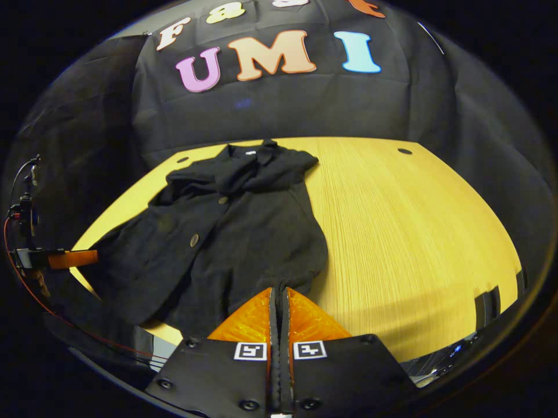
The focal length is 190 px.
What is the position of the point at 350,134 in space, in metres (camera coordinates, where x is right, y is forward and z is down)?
(0.323, 0.771, -0.388)

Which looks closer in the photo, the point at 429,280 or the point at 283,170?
the point at 429,280

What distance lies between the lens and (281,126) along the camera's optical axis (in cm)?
83.9

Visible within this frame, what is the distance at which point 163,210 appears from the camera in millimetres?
358

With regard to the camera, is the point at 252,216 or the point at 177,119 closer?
the point at 252,216

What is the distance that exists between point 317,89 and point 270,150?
49.4 cm

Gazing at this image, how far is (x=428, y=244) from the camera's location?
0.23 metres

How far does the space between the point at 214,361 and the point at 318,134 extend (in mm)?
924

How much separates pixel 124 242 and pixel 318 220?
38.2cm

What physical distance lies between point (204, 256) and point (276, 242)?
0.354 feet

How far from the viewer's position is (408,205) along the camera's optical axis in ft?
1.05

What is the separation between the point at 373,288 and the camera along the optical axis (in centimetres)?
18.9

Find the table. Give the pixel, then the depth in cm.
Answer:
(417, 232), 25.4 cm

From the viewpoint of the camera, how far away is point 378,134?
72.3 centimetres

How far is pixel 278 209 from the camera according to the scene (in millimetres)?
335

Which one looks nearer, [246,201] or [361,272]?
[361,272]

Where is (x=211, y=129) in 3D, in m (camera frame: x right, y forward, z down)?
(-0.360, 0.919, -0.503)

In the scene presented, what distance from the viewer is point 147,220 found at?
34.0cm
